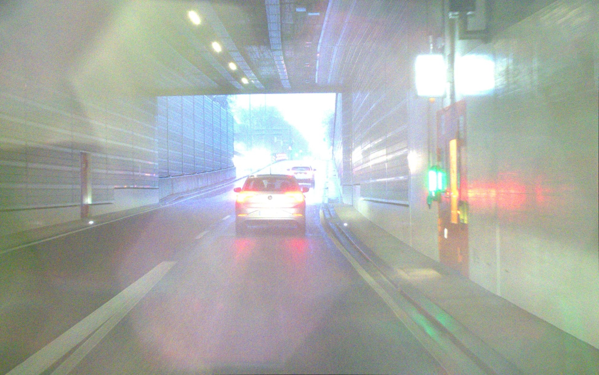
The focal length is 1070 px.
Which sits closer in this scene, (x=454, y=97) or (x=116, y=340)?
(x=116, y=340)

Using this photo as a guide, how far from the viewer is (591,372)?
310 inches

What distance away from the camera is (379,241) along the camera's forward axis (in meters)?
21.8

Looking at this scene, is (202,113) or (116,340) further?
(202,113)

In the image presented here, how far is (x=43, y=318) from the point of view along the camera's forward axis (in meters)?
10.9

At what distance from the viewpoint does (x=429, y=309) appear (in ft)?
39.0

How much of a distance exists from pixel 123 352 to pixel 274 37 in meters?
20.5

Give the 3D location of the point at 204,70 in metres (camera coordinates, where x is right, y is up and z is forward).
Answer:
(-3.30, 3.96, 37.78)

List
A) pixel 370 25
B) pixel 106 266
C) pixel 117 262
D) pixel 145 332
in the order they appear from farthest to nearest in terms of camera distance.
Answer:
pixel 370 25 > pixel 117 262 > pixel 106 266 > pixel 145 332

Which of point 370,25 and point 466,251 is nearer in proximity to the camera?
point 466,251

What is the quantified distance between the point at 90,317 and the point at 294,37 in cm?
1893

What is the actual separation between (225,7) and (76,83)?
26.6 feet

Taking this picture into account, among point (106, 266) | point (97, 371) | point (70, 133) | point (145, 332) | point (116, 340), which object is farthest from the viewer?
point (70, 133)

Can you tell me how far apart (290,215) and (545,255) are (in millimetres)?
14313

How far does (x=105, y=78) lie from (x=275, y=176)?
11.1 m

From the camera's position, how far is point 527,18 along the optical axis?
1125 centimetres

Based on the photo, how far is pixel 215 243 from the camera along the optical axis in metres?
21.7

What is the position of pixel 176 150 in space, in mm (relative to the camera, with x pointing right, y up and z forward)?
(-5849, 1592, 51475)

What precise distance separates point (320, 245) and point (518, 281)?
9.32 metres

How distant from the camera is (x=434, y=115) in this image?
1812 cm

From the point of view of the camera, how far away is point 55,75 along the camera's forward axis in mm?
27676

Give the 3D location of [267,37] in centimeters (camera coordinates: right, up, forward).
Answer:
(-82, 396, 2922)

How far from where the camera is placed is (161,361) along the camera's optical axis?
8467 millimetres
